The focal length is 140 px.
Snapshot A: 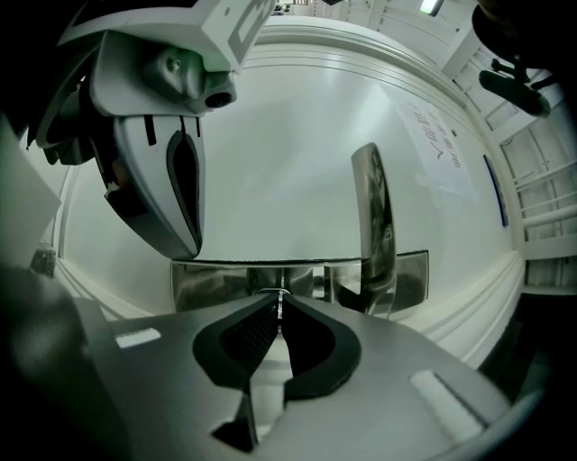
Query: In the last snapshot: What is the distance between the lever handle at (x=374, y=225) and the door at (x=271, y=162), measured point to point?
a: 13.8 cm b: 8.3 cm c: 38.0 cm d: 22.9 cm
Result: a
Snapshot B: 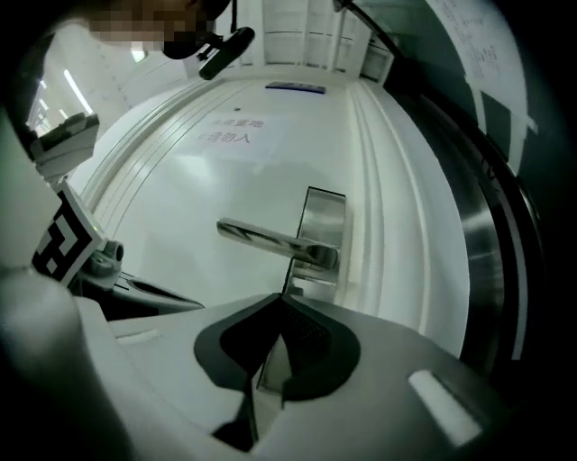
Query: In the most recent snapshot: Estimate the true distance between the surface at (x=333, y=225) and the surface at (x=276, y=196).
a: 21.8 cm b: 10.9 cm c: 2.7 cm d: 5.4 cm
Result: b
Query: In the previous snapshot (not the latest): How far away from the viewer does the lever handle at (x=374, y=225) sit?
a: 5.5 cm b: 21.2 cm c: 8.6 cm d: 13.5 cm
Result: c
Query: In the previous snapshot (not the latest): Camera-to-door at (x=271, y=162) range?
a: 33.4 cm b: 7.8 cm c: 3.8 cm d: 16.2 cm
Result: d
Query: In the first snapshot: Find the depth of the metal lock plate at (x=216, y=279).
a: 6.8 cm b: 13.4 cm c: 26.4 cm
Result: b
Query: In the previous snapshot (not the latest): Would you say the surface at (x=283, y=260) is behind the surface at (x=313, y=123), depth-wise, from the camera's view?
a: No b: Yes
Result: a
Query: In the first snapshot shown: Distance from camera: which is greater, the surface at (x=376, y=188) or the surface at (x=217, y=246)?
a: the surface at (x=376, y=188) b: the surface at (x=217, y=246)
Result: b
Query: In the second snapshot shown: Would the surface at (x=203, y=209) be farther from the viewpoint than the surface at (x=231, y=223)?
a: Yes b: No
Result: a
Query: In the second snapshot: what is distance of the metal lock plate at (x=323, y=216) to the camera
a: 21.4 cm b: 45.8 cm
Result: a
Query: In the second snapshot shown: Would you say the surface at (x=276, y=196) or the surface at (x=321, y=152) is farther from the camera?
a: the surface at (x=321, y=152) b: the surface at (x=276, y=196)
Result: a
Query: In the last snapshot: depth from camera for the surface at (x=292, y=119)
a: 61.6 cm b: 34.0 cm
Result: b
